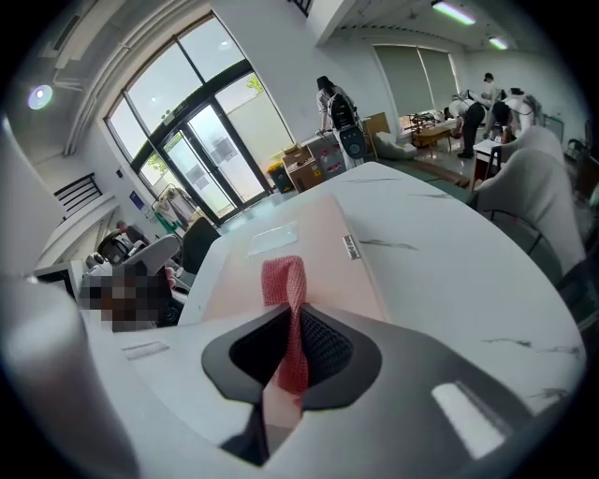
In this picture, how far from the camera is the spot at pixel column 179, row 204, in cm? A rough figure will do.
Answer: Roughly 243 cm.
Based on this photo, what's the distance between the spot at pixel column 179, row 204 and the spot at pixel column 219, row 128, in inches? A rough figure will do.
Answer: Roughly 68 in.
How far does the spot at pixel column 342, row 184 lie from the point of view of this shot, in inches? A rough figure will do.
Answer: Roughly 15 in.
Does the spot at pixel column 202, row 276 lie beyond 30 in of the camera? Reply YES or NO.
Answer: NO.
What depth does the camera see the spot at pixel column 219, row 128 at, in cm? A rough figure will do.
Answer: Roughly 211 cm.
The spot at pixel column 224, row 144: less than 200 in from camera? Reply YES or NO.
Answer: YES.
